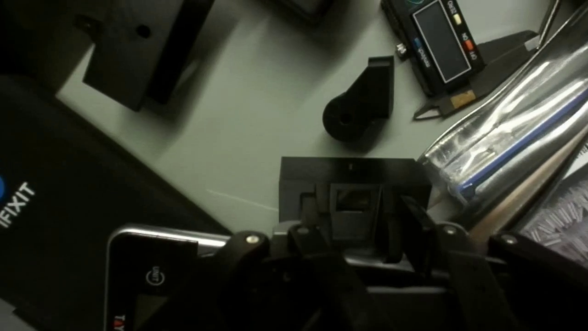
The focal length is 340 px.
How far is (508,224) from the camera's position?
0.172 metres

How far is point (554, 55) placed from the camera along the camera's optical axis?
0.180 m

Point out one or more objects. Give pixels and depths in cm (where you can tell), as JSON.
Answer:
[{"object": "silver-edged scale", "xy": [133, 262], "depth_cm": 20.5}, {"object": "clear plastic bag", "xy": [500, 152]}, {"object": "black IFIXIT case", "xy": [59, 184], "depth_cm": 20.2}, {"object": "digital caliper", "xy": [443, 44], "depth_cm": 17.8}]

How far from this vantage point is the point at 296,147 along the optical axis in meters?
0.215

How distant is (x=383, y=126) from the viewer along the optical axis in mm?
207

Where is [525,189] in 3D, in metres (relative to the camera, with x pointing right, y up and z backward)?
(0.114, -0.011, -0.167)

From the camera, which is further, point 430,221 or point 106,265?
point 106,265

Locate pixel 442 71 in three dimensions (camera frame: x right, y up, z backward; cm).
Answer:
(7.9, 5.2, -18.2)

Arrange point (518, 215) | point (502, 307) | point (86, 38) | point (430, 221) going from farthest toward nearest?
point (86, 38) → point (518, 215) → point (430, 221) → point (502, 307)

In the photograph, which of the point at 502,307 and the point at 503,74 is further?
the point at 503,74

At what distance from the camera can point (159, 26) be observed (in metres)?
0.165

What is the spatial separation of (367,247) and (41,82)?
0.219 metres

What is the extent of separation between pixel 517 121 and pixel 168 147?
20.6cm

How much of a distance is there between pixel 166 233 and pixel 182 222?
0.59 inches

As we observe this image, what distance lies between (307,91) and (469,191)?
10.7cm

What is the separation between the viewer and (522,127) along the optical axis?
0.577ft

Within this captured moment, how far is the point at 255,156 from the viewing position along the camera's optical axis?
0.218 metres

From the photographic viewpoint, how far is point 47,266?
0.705 ft
